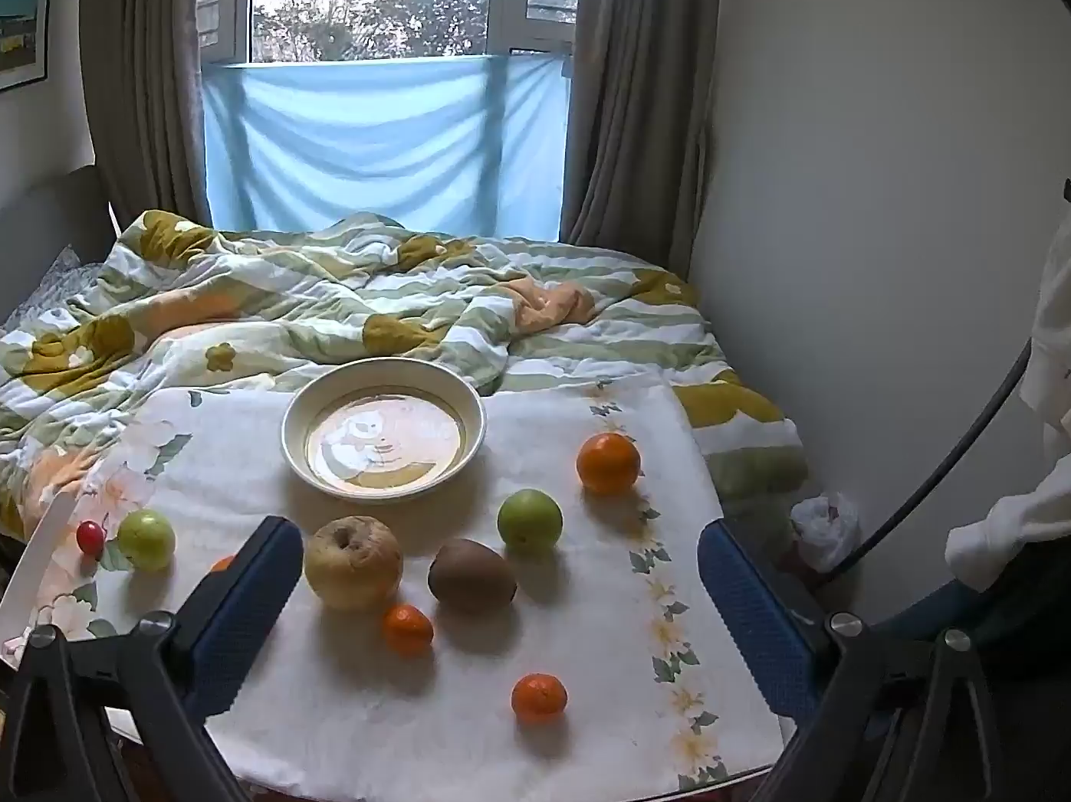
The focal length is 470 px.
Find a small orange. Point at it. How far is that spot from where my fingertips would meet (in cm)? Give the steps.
Where the fingertips would meet: pixel (501, 519), depth ≈ 12.9 cm
Small orange: pixel (609, 463), depth ≈ 40.2 cm
Ahead = object depth - fingertip depth = 40.2 - 12.9 = 27.3 cm
Right of the fingertips ≈ 9.7 cm
Down from the fingertips ≈ 2.7 cm
Straight-line distance = sqrt(ahead^2 + right^2 + down^2) = sqrt(27.3^2 + 9.7^2 + 2.7^2) = 29.1 cm
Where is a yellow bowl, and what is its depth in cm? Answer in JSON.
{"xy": [375, 428], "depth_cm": 46.8}
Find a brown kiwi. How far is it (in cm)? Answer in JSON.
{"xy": [468, 577], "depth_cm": 31.3}
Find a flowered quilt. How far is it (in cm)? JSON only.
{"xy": [188, 304], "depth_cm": 89.5}
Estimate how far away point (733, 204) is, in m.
1.131
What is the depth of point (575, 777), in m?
0.224
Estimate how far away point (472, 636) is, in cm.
31.0
